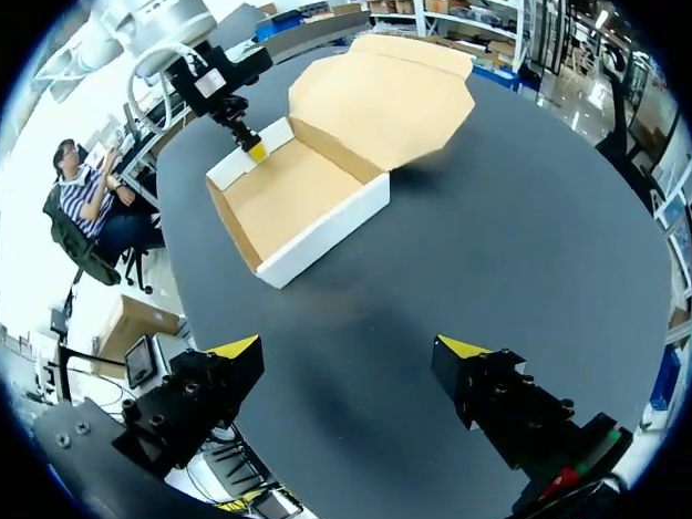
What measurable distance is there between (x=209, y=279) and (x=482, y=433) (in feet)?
1.010

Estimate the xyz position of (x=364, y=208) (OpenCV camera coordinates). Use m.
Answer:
(0.017, -0.046, 0.208)

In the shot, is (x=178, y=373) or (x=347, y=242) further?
(x=347, y=242)

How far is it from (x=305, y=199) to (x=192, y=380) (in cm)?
21.7

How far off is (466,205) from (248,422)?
0.297 metres

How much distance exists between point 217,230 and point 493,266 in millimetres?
307

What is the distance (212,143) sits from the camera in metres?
0.376

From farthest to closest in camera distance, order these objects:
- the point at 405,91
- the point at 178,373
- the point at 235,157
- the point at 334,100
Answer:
the point at 235,157 > the point at 334,100 > the point at 405,91 > the point at 178,373

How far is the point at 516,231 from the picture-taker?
186 mm

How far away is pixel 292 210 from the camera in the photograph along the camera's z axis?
24.6 centimetres

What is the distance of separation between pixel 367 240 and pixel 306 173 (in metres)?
0.123

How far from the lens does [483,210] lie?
202mm

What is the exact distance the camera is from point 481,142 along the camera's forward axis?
24.3 cm

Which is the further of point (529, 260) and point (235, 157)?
point (235, 157)

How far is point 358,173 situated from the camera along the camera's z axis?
23.7 cm

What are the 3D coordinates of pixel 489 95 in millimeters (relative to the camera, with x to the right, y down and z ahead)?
(269, -310, 293)

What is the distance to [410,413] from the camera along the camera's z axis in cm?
14.5

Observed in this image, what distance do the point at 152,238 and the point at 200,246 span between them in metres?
1.381

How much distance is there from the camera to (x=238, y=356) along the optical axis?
0.087 metres

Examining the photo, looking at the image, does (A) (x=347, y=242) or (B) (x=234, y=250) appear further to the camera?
(B) (x=234, y=250)

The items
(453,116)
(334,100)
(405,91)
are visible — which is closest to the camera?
(453,116)

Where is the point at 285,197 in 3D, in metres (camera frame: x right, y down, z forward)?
(-0.071, -0.072, 0.257)

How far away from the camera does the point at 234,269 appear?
230 mm
